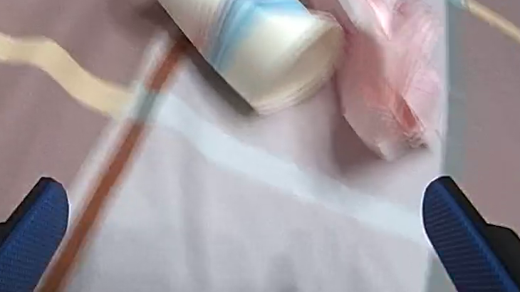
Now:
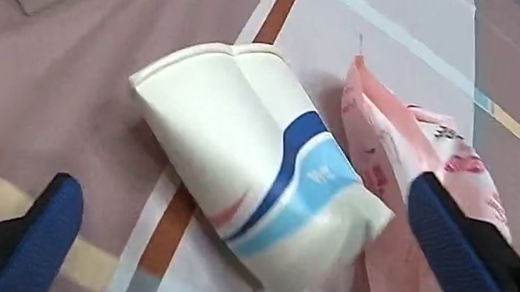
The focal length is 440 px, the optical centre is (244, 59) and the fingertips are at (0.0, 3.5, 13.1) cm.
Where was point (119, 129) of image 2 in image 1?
[127, 9]
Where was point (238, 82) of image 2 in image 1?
out of view
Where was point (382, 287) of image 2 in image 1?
[354, 102]
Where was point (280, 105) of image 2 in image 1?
out of view
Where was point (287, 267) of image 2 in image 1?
[253, 60]
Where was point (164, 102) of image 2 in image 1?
out of view
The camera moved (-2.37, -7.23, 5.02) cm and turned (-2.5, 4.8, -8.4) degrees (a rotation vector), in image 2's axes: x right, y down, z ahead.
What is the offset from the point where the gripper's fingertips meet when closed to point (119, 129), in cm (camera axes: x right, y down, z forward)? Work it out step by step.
In image 1: (127, 9)
Lens distortion: small
Without the rotation = (127, 9) rotated by (2.5, -4.8, 8.4) degrees = (96, -32)
Disparity in y = -32 - 129 = -161 px
Pixels from centre = -32 - 59 = -91 px
Depth = (focal length · move down - pixels from centre · move ahead) / disparity = (440 · (-7.23) - (-91) · 5.02) / (-161) = (-3181.2 - (-456.82)) / (-161) = -2724.38 / (-161) = 16.9 cm
Right of the camera ≈ -5.0 cm
Down from the camera ≈ 2.8 cm
Offset = (right, down, depth) - fingertips = (-5.0, 2.8, 16.9) - (0.0, 3.5, 13.1) = (-5.0, -0.7, 3.8) cm
Would the fingertips close on that exact spot? no
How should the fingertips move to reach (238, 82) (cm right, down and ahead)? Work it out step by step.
In image 1: out of view, so can't triangulate
Depth by eye ≈ 14.6 cm
Right of the camera = (x - centre x) · depth / focal length = (238 - 244) · 14.6 / 440 = -0.2 cm
Down from the camera = (y - centre y) · depth / focal length = (82 - 59) · 14.6 / 440 = 0.8 cm
Offset = (right, down, depth) - fingertips = (-0.2, 0.8, 14.6) - (0.0, 3.5, 13.1) = (-0.2, -2.7, 1.5) cm
Would the fingertips close on that exact spot? no
